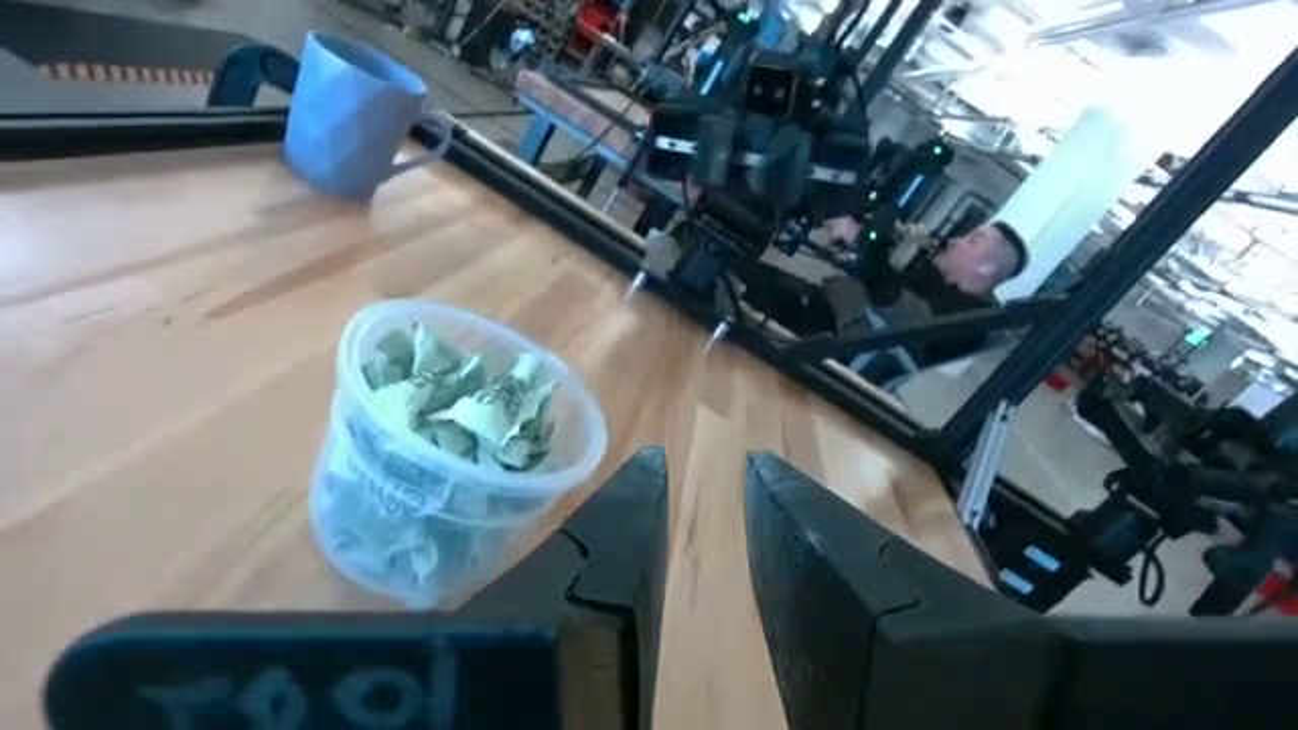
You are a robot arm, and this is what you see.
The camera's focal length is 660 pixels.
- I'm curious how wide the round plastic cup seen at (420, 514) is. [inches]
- Approximately 3.1 inches.
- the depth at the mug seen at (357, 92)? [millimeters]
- The depth is 470 millimeters.
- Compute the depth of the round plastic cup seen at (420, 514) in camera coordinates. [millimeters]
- Around 215 millimeters.
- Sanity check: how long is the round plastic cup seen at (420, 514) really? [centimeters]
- It measures roughly 11.8 centimeters.
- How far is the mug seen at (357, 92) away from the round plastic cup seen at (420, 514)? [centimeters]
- approx 38.1 centimeters
